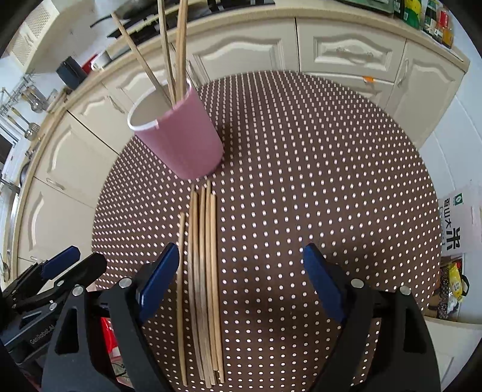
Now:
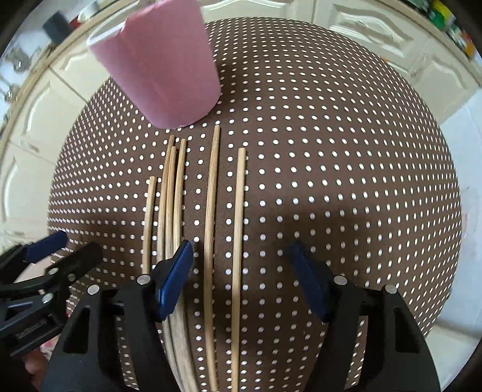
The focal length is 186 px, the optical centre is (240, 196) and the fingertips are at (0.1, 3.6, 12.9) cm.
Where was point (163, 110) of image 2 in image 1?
[185, 168]
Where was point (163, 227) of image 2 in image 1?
[191, 248]
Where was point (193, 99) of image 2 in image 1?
[203, 160]
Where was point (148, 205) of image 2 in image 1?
[180, 232]
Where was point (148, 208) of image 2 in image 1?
[180, 234]
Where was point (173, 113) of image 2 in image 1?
[192, 170]
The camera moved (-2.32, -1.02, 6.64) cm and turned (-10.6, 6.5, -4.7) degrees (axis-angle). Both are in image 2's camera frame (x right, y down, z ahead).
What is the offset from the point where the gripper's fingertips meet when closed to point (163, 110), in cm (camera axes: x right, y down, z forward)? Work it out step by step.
Match in image 1: (185, 168)
Lens distortion: too large to triangulate
Depth by eye ≈ 11.1 cm
Right of the camera ≈ -5.4 cm
Down from the camera ≈ -6.0 cm
From the fingertips = (right, down, depth) - fingertips = (-5.4, -6.0, 11.1) - (0.1, 3.6, 12.9) = (-5.5, -9.6, -1.8) cm
Between the fingers? no
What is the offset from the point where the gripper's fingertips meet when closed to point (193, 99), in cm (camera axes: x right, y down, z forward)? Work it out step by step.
Match in image 1: (203, 160)
Lens distortion: too large to triangulate
Depth by eye ≈ 11.3 cm
Right of the camera ≈ -3.3 cm
Down from the camera ≈ -6.8 cm
From the fingertips = (right, down, depth) - fingertips = (-3.3, -6.8, 11.3) - (0.1, 3.6, 12.9) = (-3.4, -10.4, -1.6) cm
Between the fingers? no
